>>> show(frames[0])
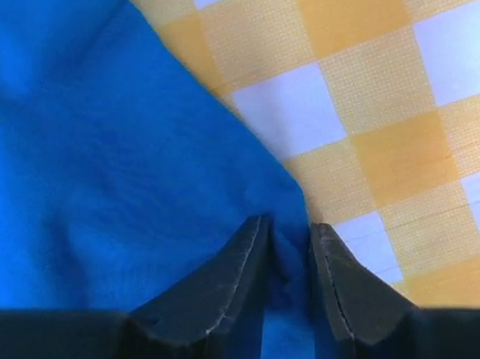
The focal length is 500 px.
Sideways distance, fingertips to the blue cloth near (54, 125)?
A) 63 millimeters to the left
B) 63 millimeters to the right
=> A)
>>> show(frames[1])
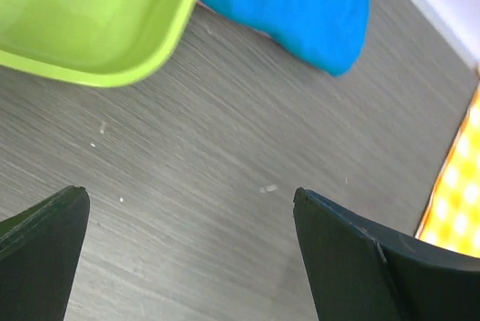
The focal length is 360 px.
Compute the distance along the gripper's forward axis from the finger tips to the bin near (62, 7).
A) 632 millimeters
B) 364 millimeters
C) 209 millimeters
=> C)
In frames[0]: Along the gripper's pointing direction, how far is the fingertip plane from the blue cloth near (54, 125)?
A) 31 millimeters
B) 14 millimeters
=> B)
